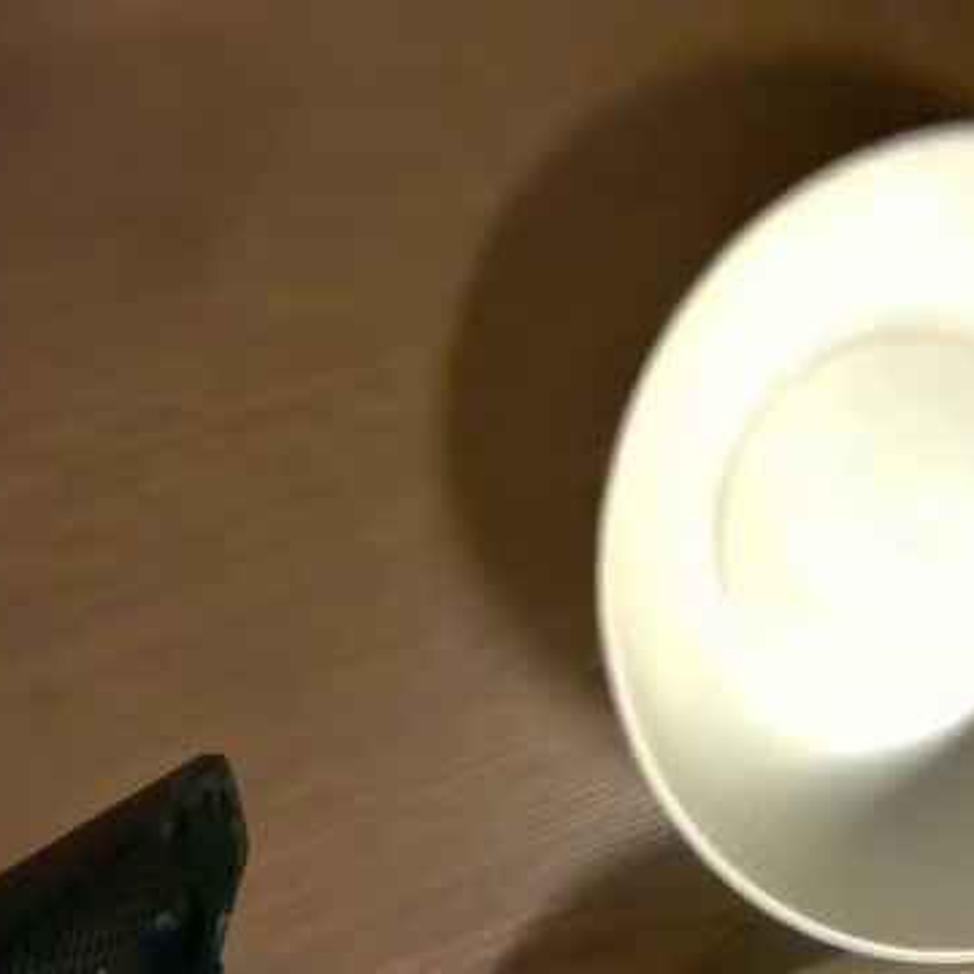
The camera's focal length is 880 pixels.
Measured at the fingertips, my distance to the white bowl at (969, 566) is 19.6 centimeters.
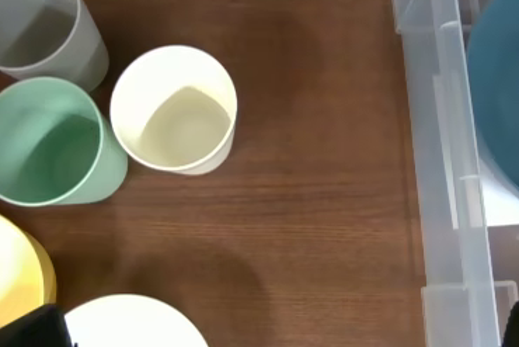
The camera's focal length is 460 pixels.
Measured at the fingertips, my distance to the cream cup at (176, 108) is 28.1 centimeters.
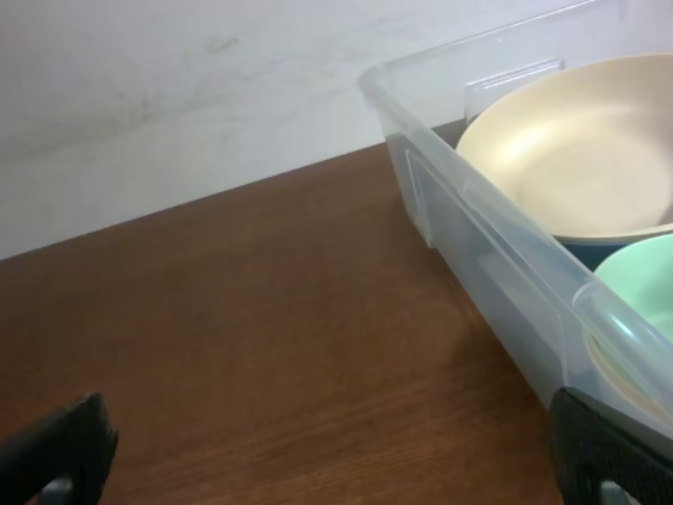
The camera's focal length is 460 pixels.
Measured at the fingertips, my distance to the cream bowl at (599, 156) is 37.0 centimeters.
